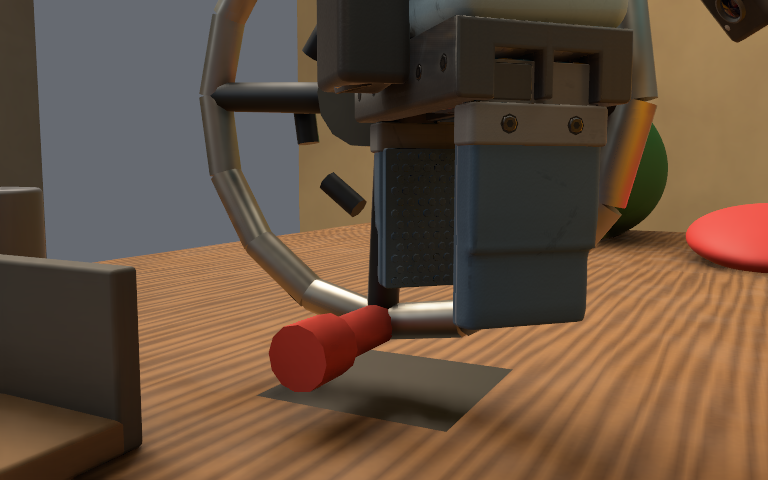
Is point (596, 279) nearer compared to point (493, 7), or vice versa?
point (493, 7)

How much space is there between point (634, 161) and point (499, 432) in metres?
0.12

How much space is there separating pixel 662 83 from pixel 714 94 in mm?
172

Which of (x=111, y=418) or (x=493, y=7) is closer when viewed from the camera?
(x=493, y=7)

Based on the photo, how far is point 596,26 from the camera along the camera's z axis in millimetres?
176

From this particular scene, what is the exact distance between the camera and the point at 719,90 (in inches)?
88.81

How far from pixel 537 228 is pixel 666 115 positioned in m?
2.40

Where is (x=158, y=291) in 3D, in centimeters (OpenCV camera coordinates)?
(-19.7, 4.5, 58.3)

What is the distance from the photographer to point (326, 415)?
11.36 inches

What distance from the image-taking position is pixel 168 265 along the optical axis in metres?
0.74

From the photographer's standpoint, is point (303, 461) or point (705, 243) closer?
point (303, 461)

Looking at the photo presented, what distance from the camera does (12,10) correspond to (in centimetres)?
401.3

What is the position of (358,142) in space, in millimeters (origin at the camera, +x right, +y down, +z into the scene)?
(-11, -44, 297)

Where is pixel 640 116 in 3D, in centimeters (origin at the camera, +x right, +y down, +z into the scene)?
(10.2, -4.9, 26.4)

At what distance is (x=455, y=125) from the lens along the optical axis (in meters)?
0.18

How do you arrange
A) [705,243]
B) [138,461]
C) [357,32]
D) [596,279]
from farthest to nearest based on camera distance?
1. [705,243]
2. [596,279]
3. [138,461]
4. [357,32]

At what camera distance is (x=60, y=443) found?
225 millimetres

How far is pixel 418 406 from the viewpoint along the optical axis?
30.0 centimetres

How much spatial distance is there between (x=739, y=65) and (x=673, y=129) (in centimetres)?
28.3

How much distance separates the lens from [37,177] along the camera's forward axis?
421.2cm

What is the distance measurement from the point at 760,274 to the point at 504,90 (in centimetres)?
62.7

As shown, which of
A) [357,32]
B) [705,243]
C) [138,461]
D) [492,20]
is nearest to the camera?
[492,20]

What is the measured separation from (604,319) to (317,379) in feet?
0.92
